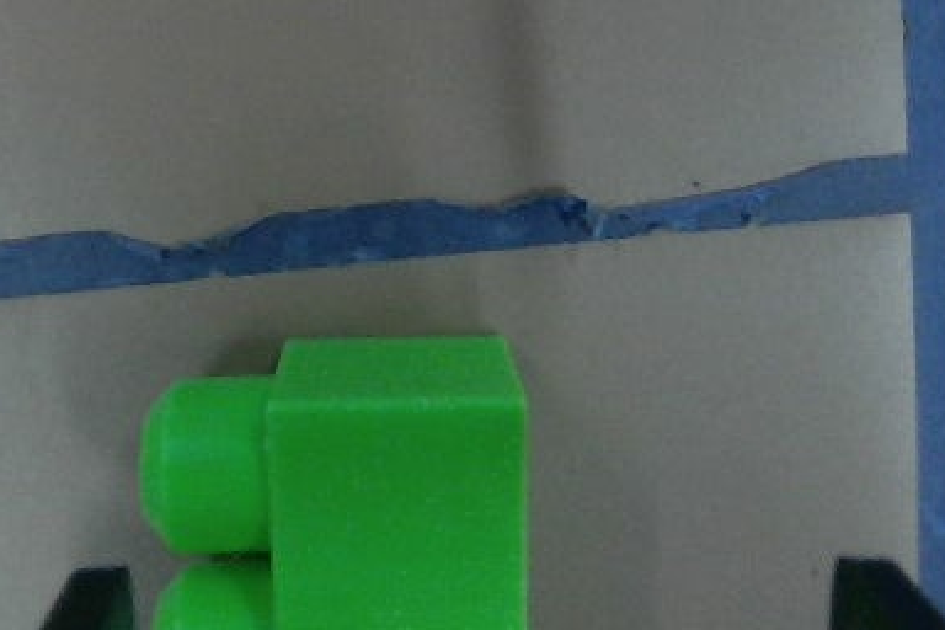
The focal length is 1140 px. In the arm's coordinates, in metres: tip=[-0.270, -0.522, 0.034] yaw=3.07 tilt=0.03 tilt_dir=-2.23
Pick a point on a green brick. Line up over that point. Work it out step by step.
Green brick: at (380, 547)
Where the gripper would land: (471, 567)
Error right in the picture ~ -0.013 m
Error up in the picture ~ 0.003 m
Picture right, in the arm's axes = (cos(yaw), sin(yaw)) = (cos(3.07), sin(3.07)) = (-0.997, 0.072)
Picture up, in the arm's axes = (-sin(yaw), cos(yaw)) = (-0.072, -0.997)
Move = error right * picture right + error up * picture up = -0.013 * (-0.997, 0.072) + 0.003 * (-0.072, -0.997) = (0.013, -0.004) m
New position = tip + move = (-0.270, -0.522) + (0.013, -0.004) = (-0.257, -0.526) m
Length of the move = sqrt(0.013**2 + (-0.004)**2) = 0.014 m
Lined up before the move (within 0.02 m)? 0.014 < 0.02, so yes
